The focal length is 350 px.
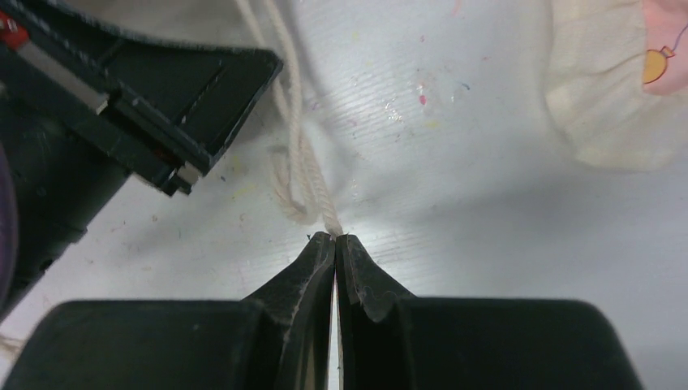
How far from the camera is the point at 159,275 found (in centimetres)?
28.5

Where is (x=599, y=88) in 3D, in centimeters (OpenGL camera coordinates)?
(11.9, 4.9, -16.1)

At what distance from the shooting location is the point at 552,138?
20.0cm

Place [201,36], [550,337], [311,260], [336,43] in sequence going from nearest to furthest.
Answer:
[550,337], [311,260], [336,43], [201,36]

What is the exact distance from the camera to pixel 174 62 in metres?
0.163

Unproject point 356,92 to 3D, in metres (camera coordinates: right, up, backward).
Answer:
(0.010, 0.065, -0.223)

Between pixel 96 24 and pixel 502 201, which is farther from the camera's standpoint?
pixel 502 201

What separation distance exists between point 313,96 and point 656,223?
0.701 feet

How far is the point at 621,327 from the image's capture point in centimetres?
20.8

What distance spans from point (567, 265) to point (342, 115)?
0.541 ft

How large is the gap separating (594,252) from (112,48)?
269 millimetres

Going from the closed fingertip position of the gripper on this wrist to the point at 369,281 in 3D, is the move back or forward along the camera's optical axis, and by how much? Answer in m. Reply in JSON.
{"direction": "back", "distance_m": 0.060}

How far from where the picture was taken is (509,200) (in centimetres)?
21.2

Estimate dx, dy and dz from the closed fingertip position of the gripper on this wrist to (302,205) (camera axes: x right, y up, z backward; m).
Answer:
(-0.024, 0.011, -0.096)

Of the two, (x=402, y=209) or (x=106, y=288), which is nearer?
(x=402, y=209)

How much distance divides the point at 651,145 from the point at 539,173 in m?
0.053

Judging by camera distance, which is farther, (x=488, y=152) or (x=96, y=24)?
(x=488, y=152)

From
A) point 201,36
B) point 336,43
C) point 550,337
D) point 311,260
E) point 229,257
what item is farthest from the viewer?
point 229,257

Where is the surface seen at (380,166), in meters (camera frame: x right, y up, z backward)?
(0.025, 0.018, -0.227)

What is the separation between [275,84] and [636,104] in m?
0.194

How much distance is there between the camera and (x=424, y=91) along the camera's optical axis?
0.213m

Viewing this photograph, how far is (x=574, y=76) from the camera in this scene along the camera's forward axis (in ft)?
0.539

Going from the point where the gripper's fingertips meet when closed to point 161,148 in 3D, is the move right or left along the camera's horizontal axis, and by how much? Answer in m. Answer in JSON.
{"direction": "left", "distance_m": 0.078}

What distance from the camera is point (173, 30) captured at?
246 mm

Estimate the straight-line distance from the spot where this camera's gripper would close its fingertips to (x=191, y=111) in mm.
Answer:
90

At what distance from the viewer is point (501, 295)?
222 millimetres

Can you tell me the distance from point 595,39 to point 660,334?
17.4 centimetres
